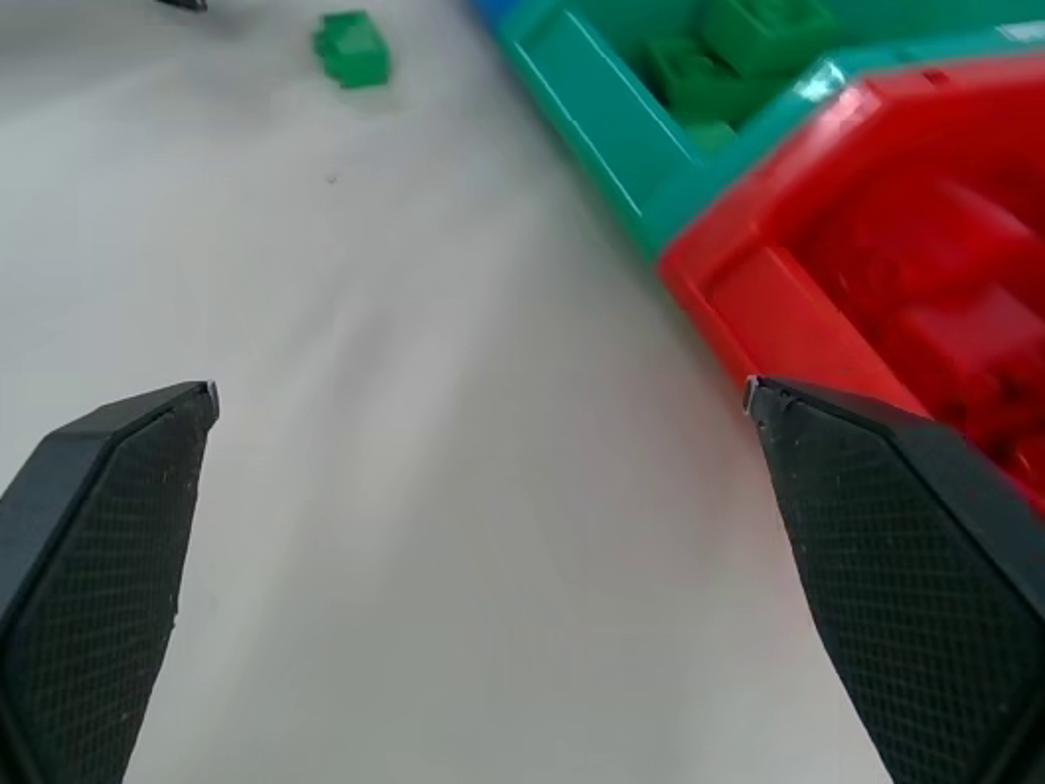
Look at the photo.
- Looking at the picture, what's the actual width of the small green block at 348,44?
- 1.1 inches
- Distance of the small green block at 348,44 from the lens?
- 11.7 inches
